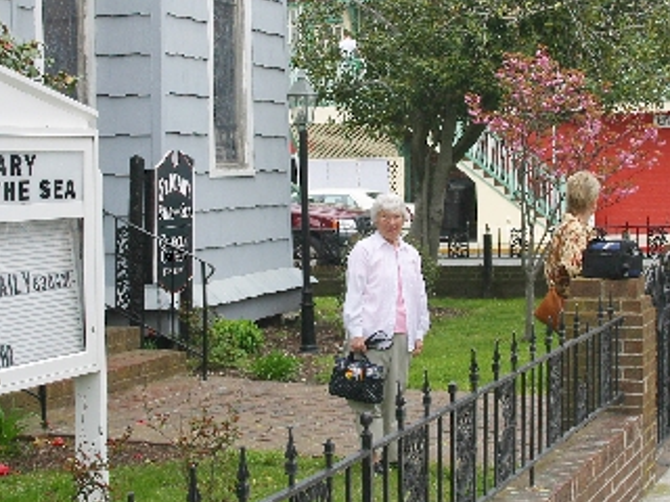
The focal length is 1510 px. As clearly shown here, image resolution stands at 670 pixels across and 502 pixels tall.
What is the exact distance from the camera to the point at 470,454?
6.21 m

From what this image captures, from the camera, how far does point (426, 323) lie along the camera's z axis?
8162 millimetres

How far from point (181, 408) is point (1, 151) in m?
4.99

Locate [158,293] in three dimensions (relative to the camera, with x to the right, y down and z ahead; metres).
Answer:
(-1.53, 0.37, 13.06)

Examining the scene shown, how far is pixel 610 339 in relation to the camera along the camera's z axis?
27.7 feet

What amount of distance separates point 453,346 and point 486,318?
3.13 m

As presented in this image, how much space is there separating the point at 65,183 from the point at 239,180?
856 centimetres

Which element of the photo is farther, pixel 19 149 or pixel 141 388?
pixel 141 388

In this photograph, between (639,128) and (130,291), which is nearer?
(130,291)

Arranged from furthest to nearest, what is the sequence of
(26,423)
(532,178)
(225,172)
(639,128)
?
(639,128) > (532,178) > (225,172) > (26,423)

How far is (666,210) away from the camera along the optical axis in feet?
139

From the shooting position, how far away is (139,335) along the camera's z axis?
12.5 metres

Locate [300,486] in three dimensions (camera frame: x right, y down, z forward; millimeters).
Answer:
(-100, 685, 4412)

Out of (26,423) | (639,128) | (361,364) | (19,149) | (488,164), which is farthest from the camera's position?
(488,164)

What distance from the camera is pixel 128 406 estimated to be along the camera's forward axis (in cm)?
1055

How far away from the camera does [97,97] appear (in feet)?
43.7

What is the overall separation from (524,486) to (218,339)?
6.37 m

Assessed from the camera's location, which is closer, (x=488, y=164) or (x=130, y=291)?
(x=130, y=291)

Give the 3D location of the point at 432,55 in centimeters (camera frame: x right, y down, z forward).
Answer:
(122, -245, 1880)

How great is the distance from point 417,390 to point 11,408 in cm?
312

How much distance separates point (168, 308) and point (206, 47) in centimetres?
260

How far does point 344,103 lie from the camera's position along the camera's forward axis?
68.6 ft

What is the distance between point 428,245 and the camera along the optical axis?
67.0 feet
